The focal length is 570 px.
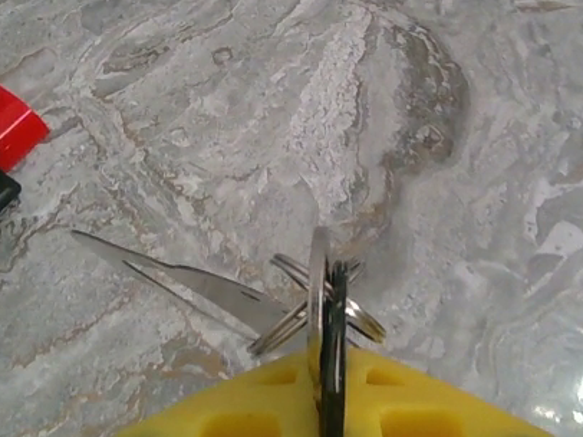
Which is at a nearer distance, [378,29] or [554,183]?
[554,183]

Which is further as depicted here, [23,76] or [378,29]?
[378,29]

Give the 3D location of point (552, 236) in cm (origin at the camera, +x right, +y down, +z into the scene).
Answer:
(15.6, 1.1, 33.1)

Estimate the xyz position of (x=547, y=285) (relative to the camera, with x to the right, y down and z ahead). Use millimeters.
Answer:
(147, 38, 319)

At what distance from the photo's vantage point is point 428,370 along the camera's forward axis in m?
0.292

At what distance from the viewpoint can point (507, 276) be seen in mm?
317

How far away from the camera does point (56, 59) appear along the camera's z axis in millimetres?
324

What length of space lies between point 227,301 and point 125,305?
0.161ft

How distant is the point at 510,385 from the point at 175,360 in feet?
0.563

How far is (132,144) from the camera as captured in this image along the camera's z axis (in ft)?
1.026

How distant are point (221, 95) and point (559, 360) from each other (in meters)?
0.241

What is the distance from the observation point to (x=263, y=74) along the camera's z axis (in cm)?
34.2

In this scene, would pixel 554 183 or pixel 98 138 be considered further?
pixel 554 183

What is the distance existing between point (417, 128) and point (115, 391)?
0.221 m

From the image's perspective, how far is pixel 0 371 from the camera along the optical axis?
26.4 cm

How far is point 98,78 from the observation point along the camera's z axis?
324 millimetres

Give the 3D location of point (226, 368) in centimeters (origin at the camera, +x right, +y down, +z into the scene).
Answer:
(-3.1, 7.1, 27.8)

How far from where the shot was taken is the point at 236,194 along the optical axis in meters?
0.311

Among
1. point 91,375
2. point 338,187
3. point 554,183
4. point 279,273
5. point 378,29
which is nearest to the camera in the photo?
point 91,375

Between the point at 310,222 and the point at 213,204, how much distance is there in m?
0.054

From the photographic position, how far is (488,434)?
0.065 metres

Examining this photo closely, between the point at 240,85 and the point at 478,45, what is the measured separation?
0.171 m

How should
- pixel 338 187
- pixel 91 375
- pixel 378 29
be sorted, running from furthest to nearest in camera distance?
pixel 378 29 > pixel 338 187 > pixel 91 375
